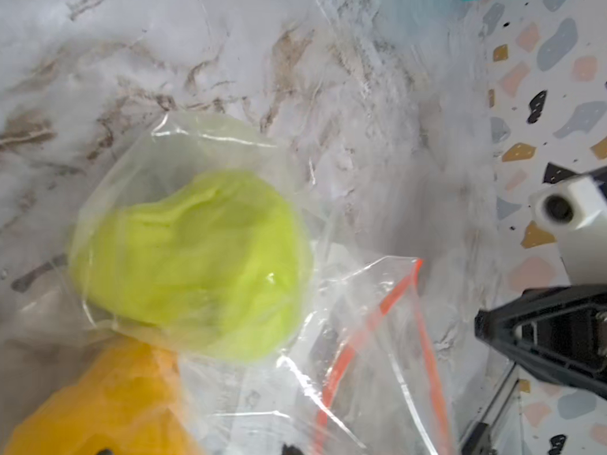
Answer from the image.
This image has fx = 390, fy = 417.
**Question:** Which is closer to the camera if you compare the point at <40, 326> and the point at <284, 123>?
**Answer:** the point at <40, 326>

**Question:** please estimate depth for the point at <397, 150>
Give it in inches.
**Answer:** 15.8in

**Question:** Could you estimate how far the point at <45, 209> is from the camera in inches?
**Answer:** 5.1in

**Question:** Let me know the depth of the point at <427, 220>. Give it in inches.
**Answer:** 18.0in

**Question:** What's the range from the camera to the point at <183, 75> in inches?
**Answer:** 7.5in

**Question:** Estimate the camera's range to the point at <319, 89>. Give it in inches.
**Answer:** 11.7in

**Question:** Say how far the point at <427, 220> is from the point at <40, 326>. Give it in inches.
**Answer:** 15.7in

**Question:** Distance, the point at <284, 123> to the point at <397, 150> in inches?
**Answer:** 6.8in

